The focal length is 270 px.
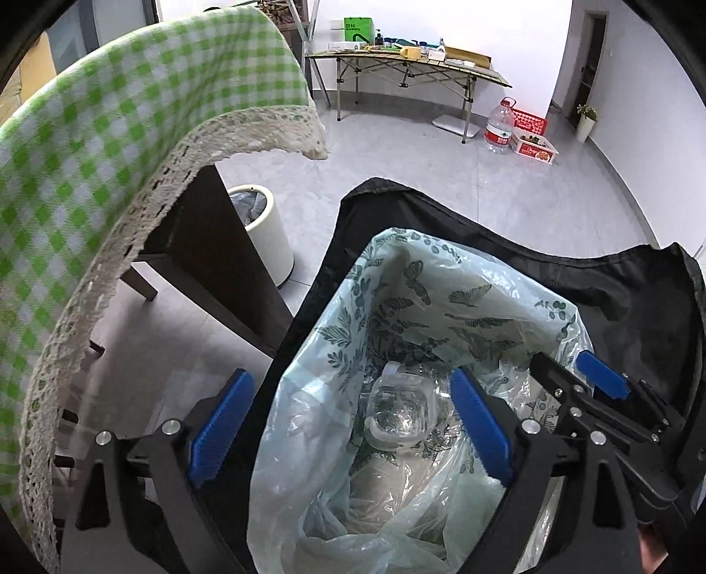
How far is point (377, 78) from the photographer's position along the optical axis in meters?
1.482

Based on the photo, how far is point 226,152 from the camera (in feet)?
0.538

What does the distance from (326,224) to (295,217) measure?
134 mm

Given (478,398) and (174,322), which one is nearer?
(478,398)

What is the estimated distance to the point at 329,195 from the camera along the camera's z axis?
1087mm

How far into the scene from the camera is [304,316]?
369mm

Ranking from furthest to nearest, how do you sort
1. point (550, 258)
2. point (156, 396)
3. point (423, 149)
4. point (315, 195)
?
point (423, 149) > point (315, 195) > point (156, 396) > point (550, 258)

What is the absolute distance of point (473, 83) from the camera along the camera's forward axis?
1.087 meters

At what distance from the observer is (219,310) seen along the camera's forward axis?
0.283 meters

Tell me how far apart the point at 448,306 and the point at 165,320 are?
95.2 cm

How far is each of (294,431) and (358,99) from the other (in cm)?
222.2

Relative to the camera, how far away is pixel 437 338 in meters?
0.263

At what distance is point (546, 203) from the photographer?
1.097 m

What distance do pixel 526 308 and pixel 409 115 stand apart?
187.6 centimetres

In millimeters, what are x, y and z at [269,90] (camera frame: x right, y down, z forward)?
(-58, -147, 144)

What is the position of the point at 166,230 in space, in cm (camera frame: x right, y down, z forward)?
(-13.7, -5.0, 16.2)

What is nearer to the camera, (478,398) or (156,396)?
(478,398)

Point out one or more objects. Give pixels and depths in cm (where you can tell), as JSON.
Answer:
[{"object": "trash bag", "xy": [441, 287], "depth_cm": 20.6}, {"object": "crumpled clear plastic bottle", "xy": [397, 415]}, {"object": "green checked tablecloth", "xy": [110, 133]}, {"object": "white waste bin", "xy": [265, 230], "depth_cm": 64.1}]
